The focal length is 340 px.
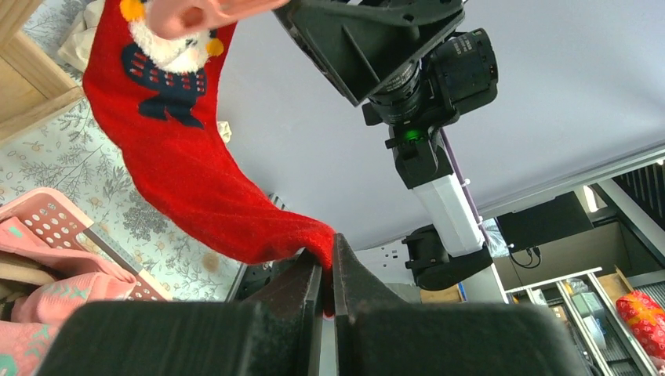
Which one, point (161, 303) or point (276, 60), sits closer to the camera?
point (161, 303)

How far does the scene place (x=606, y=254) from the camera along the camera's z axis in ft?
13.265

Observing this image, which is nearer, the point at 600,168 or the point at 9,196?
the point at 9,196

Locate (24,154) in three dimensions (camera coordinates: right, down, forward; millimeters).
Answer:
(-407, -49, 438)

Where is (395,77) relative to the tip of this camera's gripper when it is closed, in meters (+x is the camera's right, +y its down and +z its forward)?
(0.054, -0.116, 0.137)

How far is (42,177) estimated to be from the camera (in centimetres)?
44.5

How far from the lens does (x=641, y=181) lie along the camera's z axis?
414.2 centimetres

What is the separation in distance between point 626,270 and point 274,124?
4792mm

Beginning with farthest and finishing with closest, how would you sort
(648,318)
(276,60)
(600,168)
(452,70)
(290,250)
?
(648,318), (600,168), (276,60), (452,70), (290,250)

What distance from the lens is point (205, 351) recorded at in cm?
3.1

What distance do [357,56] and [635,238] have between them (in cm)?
531.6

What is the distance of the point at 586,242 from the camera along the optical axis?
13.750 feet

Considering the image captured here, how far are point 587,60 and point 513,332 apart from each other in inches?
32.24

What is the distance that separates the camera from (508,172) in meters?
0.806

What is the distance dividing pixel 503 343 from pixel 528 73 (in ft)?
2.553

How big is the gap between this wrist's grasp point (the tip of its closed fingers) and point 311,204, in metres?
0.797

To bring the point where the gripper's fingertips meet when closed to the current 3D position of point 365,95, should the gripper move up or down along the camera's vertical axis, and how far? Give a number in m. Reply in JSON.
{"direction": "up", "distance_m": 0.088}

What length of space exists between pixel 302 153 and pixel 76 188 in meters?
0.482

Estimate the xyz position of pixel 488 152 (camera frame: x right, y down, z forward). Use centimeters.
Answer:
(35.7, -9.1, 77.8)

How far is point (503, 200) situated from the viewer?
849 mm

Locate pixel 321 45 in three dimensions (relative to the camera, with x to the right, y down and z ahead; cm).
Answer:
(-0.8, -9.1, 20.9)

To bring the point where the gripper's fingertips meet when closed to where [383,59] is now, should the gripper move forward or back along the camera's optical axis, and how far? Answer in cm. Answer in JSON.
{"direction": "forward", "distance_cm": 8.8}

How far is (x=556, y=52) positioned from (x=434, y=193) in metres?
0.464

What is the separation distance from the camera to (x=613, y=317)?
335.4 cm

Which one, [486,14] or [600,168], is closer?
[486,14]

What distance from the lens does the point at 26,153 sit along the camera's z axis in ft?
1.443

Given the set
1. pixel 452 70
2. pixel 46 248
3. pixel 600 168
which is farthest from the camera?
pixel 600 168
